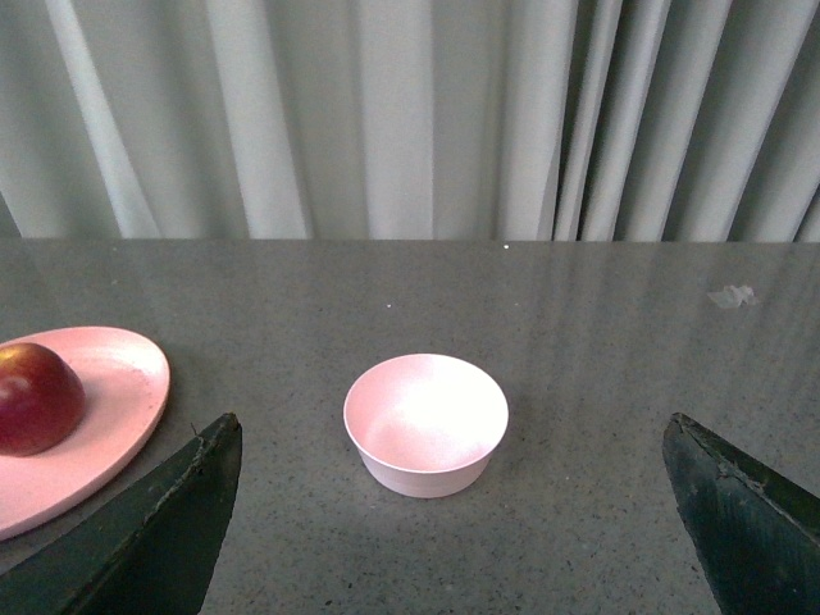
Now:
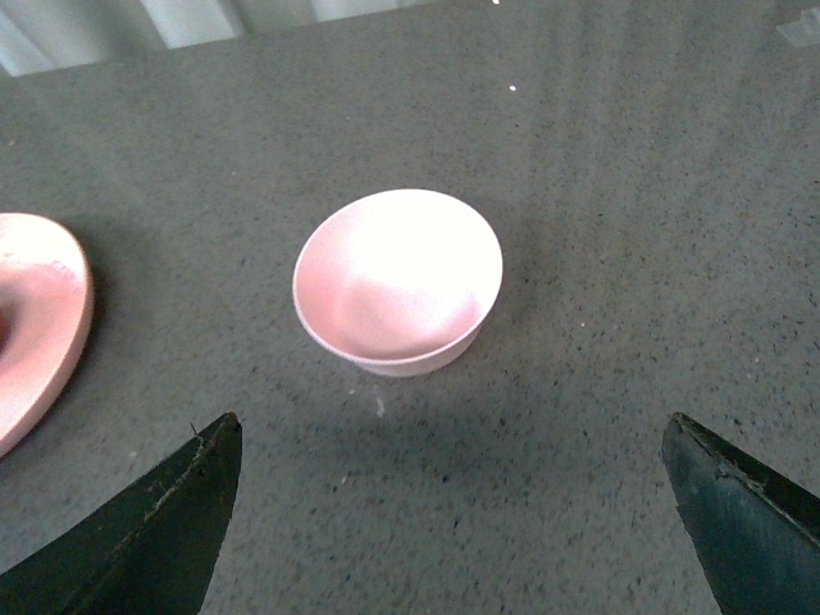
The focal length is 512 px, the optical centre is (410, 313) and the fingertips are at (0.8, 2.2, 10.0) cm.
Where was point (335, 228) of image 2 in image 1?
[381, 372]
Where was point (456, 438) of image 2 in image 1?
[460, 555]
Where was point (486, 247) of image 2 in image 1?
[495, 405]
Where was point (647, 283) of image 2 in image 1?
[618, 453]
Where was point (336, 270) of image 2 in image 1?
[377, 402]
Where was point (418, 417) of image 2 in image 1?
[428, 533]
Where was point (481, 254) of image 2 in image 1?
[491, 409]
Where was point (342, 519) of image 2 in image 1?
[354, 612]
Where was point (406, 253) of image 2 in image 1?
[431, 404]
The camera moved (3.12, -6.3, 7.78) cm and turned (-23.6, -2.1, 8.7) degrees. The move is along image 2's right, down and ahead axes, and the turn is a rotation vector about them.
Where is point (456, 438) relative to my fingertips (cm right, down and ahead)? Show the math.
Match in image 1: (460, 555)
Lens distortion: small
Corrected for the turn = (460, 555) rotated by (23.6, 2.1, -8.7) degrees = (491, 319)
Shift in y = 319 - 438 = -119 px
Pixels from centre = 319 - 313 = 6 px
Depth = (focal length * move down - pixels from centre * move ahead) / shift = (512 * (-6.3) - 6 * 7.78) / (-119) = (-3225.6 - 46.68) / (-119) = -3272.28 / (-119) = 27.5 cm
Right of the camera = (x - centre x) * depth / focal length = (456 - 410) * 27.5 / 512 = 2.5 cm
Down from the camera = (y - centre y) * depth / focal length = (438 - 313) * 27.5 / 512 = 6.7 cm
Offset = (right, down, depth) - fingertips = (2.5, 6.7, 27.5) - (0.8, 2.2, 10.0) = (1.7, 4.5, 17.5) cm
Would the fingertips close on that exact spot? no
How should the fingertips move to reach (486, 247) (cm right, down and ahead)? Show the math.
Match in image 1: (495, 405)
Lens distortion: small
Corrected for the turn = (495, 405) rotated by (23.6, 2.1, -8.7) degrees = (513, 176)
Shift in y = 176 - 247 = -71 px
Pixels from centre = 176 - 313 = -137 px
Depth = (focal length * move down - pixels from centre * move ahead) / shift = (512 * (-6.3) - (-137) * 7.78) / (-71) = (-3225.6 - (-1065.86)) / (-71) = -2159.74 / (-71) = 30.4 cm
Right of the camera = (x - centre x) * depth / focal length = (486 - 410) * 30.4 / 512 = 4.5 cm
Down from the camera = (y - centre y) * depth / focal length = (247 - 313) * 30.4 / 512 = -3.9 cm
Offset = (right, down, depth) - fingertips = (4.5, -3.9, 30.4) - (0.8, 2.2, 10.0) = (3.7, -6.1, 20.4) cm
Would the fingertips close on that exact spot? no
